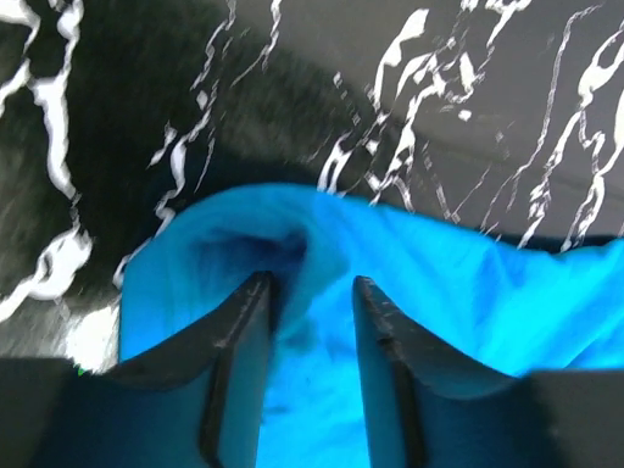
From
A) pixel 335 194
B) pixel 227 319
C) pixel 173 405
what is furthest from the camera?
pixel 335 194

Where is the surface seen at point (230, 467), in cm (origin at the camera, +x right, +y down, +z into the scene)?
(-1.3, 3.8, 7.8)

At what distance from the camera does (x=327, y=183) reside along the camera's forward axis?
0.545 feet

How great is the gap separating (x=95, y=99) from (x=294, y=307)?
89 millimetres

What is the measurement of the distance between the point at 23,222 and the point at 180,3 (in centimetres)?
7.0

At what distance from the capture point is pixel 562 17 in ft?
0.645

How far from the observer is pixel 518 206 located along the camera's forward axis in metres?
0.228

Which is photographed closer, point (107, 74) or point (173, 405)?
point (173, 405)

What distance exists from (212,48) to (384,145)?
2.81 inches

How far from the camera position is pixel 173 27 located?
4.88 inches

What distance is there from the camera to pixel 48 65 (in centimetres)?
11.3

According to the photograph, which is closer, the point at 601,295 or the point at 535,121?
the point at 535,121

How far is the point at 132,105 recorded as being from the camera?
0.413 feet

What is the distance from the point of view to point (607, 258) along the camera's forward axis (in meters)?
0.277

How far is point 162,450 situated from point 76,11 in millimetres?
105

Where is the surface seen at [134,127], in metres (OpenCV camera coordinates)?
(-0.048, -0.029, 0.128)

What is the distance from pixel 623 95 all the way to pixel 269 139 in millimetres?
201

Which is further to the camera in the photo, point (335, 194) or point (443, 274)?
point (443, 274)

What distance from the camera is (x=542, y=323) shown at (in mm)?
263

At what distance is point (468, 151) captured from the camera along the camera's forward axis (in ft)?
0.646

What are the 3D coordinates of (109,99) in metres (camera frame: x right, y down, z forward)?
(-0.052, -0.035, 0.122)

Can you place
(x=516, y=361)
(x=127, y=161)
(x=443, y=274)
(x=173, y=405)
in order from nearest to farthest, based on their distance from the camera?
(x=173, y=405)
(x=127, y=161)
(x=443, y=274)
(x=516, y=361)
